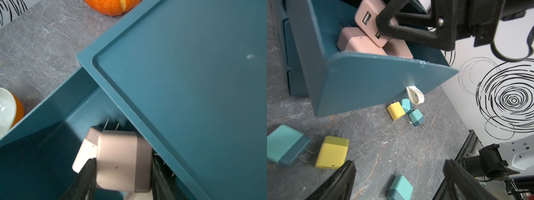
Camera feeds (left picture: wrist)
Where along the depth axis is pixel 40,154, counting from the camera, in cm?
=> ~12.5 cm
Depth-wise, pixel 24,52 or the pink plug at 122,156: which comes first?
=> the pink plug at 122,156
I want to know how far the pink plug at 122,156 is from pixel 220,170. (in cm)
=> ~6.4 cm
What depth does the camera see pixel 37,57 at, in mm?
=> ~310 mm
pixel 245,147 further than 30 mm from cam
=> yep
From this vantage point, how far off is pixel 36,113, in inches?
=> ~3.5 in
